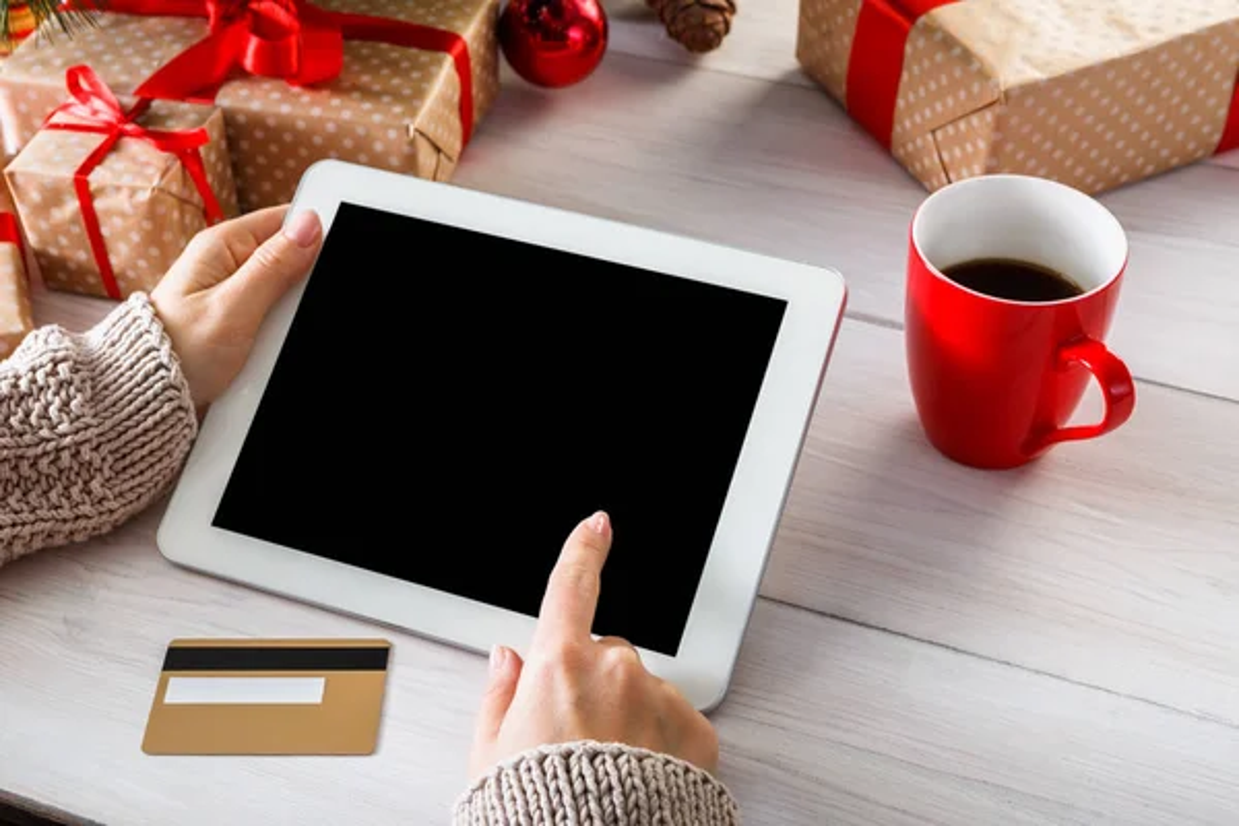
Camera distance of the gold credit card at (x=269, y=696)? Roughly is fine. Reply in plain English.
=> The camera is 30 inches from the gold credit card at (x=269, y=696).
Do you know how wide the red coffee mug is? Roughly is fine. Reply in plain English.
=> Around 3 inches, I'd say.
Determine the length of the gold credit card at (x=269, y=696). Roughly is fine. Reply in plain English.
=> It's 3 inches long.
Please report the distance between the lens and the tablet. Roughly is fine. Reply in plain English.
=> It's roughly 32 inches from the lens.
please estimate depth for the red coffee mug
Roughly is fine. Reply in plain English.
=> Approximately 30 inches.
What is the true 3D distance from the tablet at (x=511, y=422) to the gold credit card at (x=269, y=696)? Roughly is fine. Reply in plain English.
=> I'd say 5 inches.
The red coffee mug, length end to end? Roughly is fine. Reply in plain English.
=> Roughly 4 inches at its longest.
